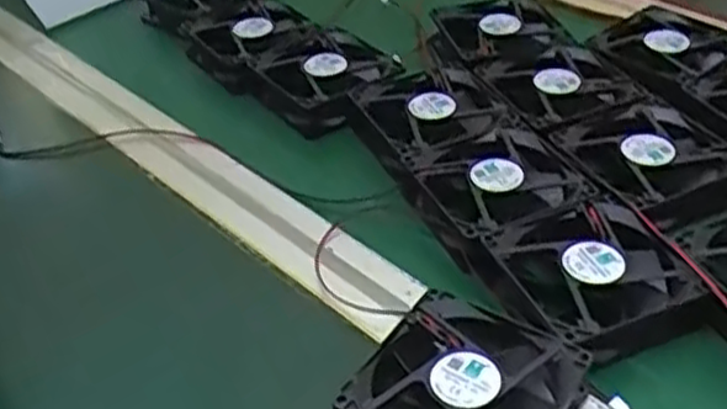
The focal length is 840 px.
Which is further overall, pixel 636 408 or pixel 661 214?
pixel 661 214

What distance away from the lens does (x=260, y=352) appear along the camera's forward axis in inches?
23.71

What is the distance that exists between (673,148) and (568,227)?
0.303 ft

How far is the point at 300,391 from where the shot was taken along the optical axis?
0.620 meters

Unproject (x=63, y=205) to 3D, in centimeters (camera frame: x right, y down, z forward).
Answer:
(-20.3, 0.0, 56.9)

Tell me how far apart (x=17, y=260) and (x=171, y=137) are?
0.643 feet

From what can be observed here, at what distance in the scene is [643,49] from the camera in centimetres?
55.1

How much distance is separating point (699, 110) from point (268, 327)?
0.317 meters

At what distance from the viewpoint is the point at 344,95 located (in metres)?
0.533

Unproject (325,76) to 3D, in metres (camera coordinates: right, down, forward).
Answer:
(-0.025, -0.084, 0.553)

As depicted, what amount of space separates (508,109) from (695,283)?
0.170 meters

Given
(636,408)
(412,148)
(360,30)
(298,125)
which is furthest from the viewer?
(360,30)

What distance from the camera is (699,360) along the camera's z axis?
1.230 feet

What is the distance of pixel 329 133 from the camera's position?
553mm

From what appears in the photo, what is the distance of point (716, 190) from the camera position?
0.453 meters

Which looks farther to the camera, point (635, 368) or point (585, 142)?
point (585, 142)

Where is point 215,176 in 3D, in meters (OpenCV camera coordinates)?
(-0.093, -0.017, 0.528)

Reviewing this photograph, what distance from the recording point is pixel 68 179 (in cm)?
55.6

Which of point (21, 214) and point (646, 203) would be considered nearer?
point (646, 203)

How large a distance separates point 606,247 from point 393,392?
133 mm

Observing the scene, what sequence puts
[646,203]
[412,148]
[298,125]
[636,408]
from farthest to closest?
[298,125] → [412,148] → [646,203] → [636,408]

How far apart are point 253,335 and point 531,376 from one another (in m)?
0.282

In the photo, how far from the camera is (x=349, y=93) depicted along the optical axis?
53.3 cm
